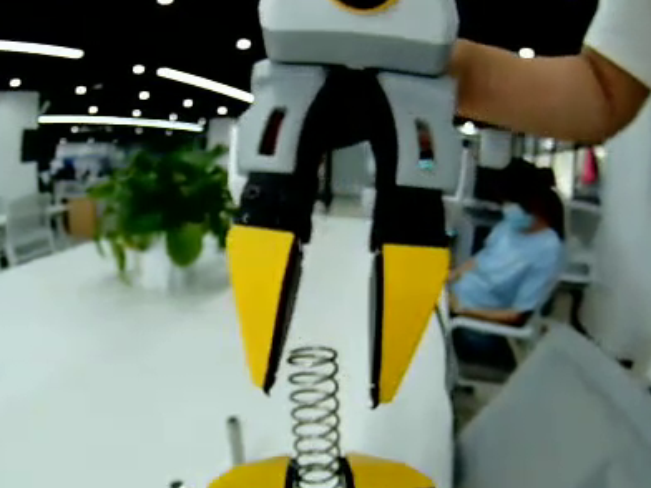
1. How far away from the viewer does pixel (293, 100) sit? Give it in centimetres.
12.9 cm.
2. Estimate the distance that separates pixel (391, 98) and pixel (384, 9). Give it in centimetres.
That's roughly 3.7 cm.
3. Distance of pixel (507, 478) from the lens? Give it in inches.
It's about 8.2 in away.
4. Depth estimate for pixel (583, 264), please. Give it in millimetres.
That's 1857 mm.
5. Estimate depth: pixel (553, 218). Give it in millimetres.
Maybe 1016 mm.
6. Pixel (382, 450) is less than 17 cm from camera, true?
No.
